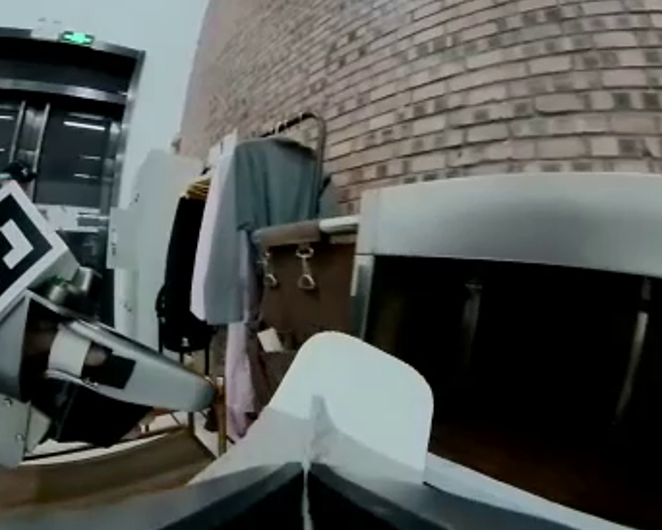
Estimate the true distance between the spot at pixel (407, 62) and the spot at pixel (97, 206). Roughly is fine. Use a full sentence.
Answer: A string stretched from the spot at pixel (407, 62) to the spot at pixel (97, 206) would measure 303 centimeters.
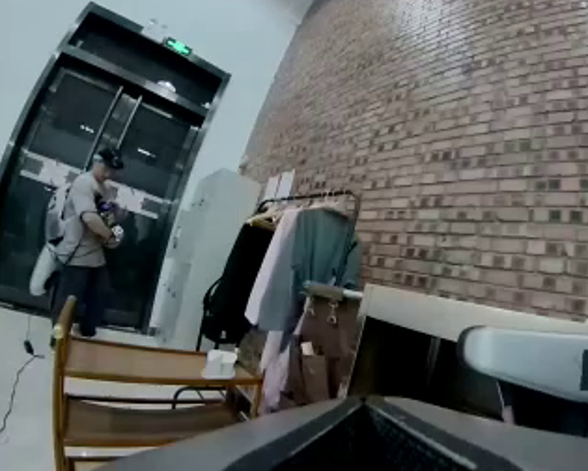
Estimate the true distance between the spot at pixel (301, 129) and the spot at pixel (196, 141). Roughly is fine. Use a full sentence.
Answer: A string stretched from the spot at pixel (301, 129) to the spot at pixel (196, 141) would measure 154 centimeters.
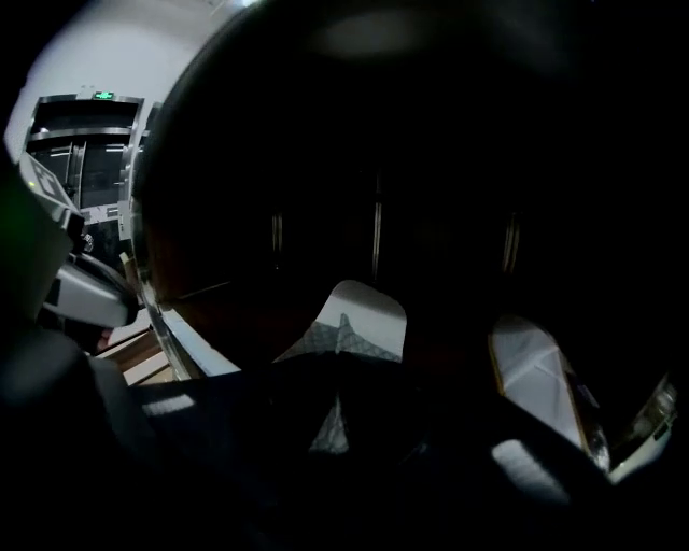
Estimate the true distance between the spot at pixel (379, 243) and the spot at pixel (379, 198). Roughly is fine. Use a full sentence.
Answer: A string stretched from the spot at pixel (379, 243) to the spot at pixel (379, 198) would measure 12 centimeters.
